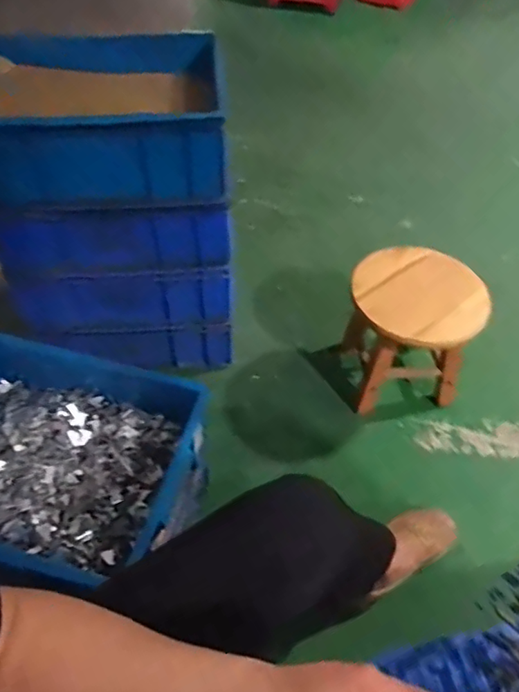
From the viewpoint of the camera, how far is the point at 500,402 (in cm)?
173.9

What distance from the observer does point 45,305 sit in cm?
107.5

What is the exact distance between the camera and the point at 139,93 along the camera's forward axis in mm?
1114

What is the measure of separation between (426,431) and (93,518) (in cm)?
65.7

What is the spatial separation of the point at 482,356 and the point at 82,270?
1.241m

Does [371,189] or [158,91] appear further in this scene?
[371,189]

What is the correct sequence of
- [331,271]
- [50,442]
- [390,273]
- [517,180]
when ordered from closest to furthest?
[50,442] < [390,273] < [331,271] < [517,180]

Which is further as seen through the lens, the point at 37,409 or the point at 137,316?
the point at 137,316

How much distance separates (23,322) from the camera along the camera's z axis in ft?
3.662

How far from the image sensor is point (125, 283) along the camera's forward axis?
1007mm

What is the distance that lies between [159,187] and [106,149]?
94mm

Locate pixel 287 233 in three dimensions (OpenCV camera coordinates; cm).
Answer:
(8.0, -32.1, 157.4)

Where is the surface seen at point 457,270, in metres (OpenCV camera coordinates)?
(0.358, -0.137, 1.000)

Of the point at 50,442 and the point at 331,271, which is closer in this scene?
the point at 50,442

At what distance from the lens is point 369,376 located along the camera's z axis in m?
1.055

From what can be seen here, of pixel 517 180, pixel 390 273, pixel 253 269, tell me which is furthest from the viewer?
pixel 253 269

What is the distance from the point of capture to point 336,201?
150.0cm

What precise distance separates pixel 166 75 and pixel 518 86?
0.896m

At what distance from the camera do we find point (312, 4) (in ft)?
8.223

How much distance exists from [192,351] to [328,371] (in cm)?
30.5

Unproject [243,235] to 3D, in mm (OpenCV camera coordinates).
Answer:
(-48, -323, 1610)

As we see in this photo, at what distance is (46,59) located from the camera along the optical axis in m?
0.975

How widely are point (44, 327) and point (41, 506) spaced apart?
1.550ft
